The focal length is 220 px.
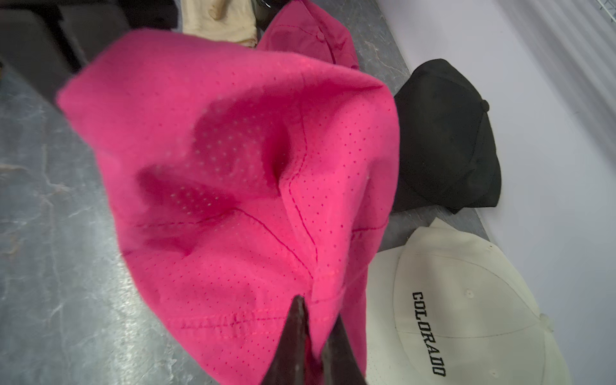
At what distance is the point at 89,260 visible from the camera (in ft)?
0.858

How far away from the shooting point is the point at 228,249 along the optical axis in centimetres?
11.8

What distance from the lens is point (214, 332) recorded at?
0.105 metres

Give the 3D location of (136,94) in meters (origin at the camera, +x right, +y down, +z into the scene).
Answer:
(-0.058, -0.029, 0.072)

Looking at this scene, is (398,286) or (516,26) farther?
(516,26)

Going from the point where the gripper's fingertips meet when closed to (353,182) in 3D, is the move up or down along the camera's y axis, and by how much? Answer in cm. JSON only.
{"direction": "up", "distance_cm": 5.2}

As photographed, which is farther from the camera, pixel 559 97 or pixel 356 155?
pixel 559 97

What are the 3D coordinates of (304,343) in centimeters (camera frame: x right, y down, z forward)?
(-0.2, 4.9, 7.2)

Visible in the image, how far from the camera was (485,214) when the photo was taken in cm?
39.7

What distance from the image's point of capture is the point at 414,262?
0.291 m

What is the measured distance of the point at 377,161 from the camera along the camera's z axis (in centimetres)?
9.3

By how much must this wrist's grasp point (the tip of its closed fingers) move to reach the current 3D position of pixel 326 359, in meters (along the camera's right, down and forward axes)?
(0.005, -0.001, -0.029)

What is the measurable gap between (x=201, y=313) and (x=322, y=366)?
71 mm

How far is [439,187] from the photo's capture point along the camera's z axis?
321mm

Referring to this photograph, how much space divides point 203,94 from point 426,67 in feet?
1.213

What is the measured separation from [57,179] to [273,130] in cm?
36.9

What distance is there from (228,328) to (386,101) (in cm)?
12.4

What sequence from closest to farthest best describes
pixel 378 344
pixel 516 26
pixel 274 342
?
pixel 274 342 → pixel 378 344 → pixel 516 26

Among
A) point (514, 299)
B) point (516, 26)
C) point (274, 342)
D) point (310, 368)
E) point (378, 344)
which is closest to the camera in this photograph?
point (310, 368)

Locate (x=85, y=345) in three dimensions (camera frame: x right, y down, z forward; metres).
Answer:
(-0.246, 0.162, 0.236)

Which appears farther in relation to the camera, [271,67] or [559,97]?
[559,97]

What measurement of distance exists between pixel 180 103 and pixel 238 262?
0.253 feet

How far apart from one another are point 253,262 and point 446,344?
0.236m

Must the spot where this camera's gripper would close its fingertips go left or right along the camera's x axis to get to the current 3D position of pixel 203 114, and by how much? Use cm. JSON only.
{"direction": "left", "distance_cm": 3.6}

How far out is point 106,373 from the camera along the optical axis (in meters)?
0.233

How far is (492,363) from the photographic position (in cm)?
20.3

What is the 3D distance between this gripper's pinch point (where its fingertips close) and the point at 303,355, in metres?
0.027
